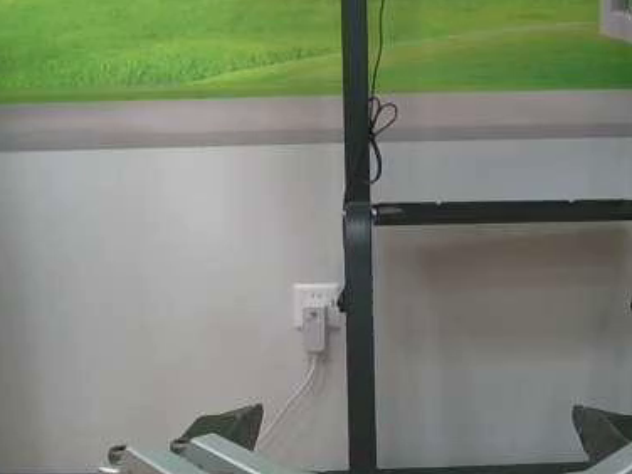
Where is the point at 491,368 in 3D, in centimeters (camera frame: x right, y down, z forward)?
(33.2, 25.0, 121.3)

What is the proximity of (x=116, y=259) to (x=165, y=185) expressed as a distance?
0.552ft

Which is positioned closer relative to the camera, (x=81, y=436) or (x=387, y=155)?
(x=387, y=155)

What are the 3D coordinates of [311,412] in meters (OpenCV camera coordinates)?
(-0.007, 0.337, 1.259)

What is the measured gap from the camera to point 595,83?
113.8 centimetres

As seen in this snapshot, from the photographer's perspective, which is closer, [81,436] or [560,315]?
[560,315]

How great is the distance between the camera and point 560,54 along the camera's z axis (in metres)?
1.14

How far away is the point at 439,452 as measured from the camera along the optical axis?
123.7 cm

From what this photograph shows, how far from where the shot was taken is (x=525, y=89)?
3.780 feet

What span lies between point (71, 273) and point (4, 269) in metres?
0.13

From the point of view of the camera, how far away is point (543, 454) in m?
1.22

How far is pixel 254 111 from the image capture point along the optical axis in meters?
1.21

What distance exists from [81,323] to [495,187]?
0.81 metres

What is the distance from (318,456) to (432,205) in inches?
23.03

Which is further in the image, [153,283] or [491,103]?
[153,283]

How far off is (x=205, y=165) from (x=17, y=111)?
35.0cm

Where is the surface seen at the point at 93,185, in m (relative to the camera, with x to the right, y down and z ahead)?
(-0.402, -0.092, 1.256)

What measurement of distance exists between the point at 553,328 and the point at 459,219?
17.12 inches

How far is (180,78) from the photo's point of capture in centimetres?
121.7

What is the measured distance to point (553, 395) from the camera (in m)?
1.21

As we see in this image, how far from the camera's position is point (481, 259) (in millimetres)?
1192
